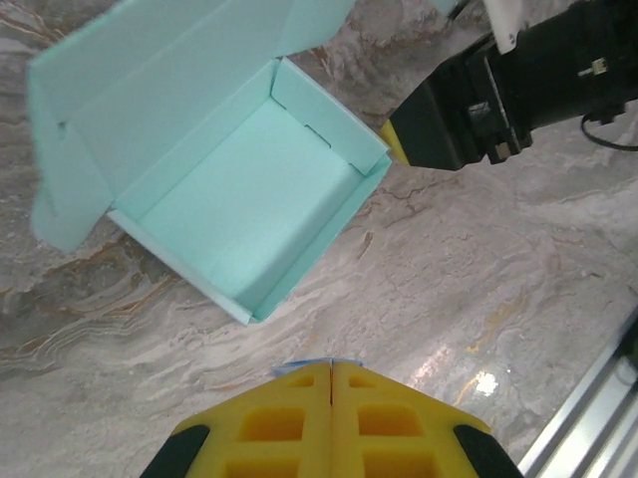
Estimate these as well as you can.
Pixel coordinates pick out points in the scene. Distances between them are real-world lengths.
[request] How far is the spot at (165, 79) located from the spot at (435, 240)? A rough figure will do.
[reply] 229 mm.
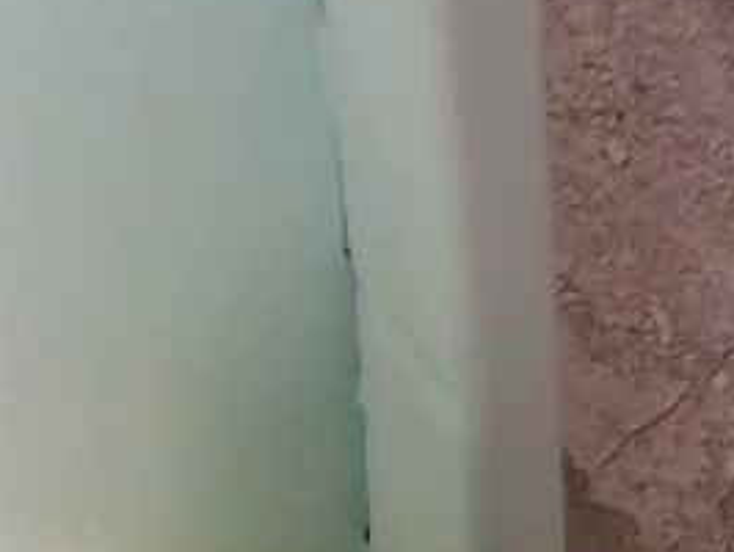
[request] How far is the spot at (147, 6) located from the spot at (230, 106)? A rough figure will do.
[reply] 10 mm.
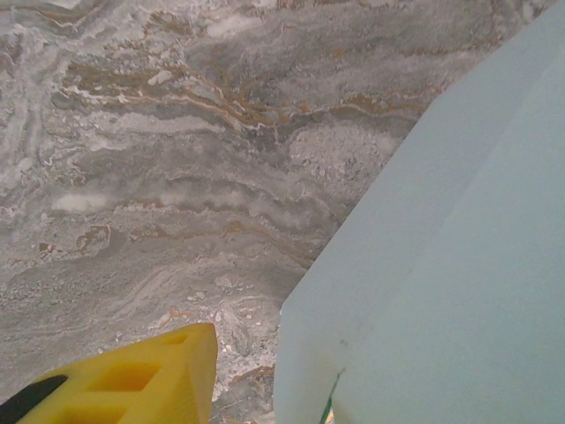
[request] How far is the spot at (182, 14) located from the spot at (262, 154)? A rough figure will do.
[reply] 119 mm.
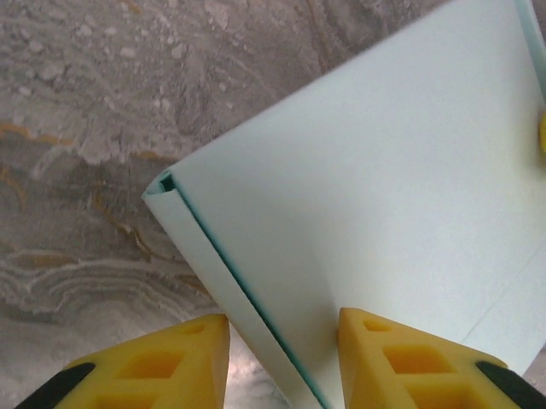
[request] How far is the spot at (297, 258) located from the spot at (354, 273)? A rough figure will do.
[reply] 19 mm.
